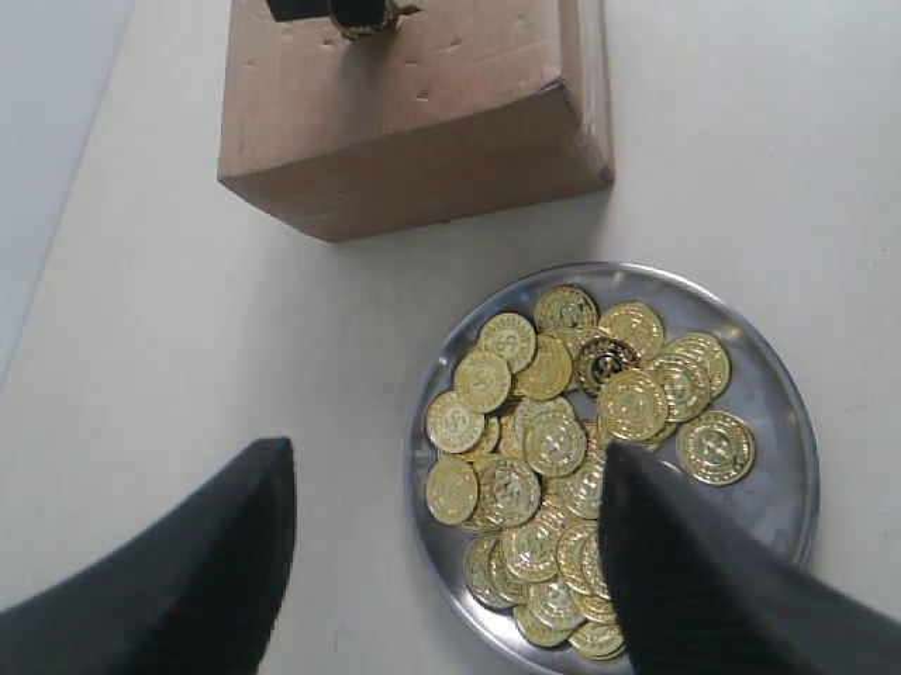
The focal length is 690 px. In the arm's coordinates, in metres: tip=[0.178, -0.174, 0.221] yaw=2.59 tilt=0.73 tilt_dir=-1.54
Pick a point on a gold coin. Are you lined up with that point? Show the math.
Gold coin: pixel (718, 449)
Spot straight below the gripper: (678, 477)
Offset right in the image: about 0.020 m
Offset up in the image: about 0.013 m
Image right, in the arm's axes = (cos(yaw), sin(yaw)) = (cos(2.59), sin(2.59)) = (-0.852, 0.524)
Image up, in the arm's axes = (-sin(yaw), cos(yaw)) = (-0.524, -0.852)
Move = offset right * image right + offset up * image up = 0.020 * (-0.852, 0.524) + 0.013 * (-0.524, -0.852) = (-0.024, -0.001) m
New position = tip + move = (0.178, -0.174) + (-0.024, -0.001) = (0.154, -0.175) m
Length of the move = sqrt((-0.024)^2 + (-0.001)^2) = 0.024 m
Lined up (within 0.02 m)? 0.024 >= 0.02, so no
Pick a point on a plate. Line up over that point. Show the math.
Plate: pixel (775, 502)
Spot straight below the gripper: (678, 477)
Offset right in the image: about 0.040 m
Offset up in the image: about -0.010 m
Image right, in the arm's axes = (cos(yaw), sin(yaw)) = (cos(2.59), sin(2.59)) = (-0.852, 0.524)
Image up, in the arm's axes = (-sin(yaw), cos(yaw)) = (-0.524, -0.852)
Move = offset right * image right + offset up * image up = 0.040 * (-0.852, 0.524) + (-0.010) * (-0.524, -0.852) = (-0.029, 0.029) m
New position = tip + move = (0.178, -0.174) + (-0.029, 0.029) = (0.149, -0.145) m
Length of the move = sqrt((-0.029)^2 + 0.029^2) = 0.041 m
Lined up to begin with (within 0.02 m)? 0.041 >= 0.02, so no
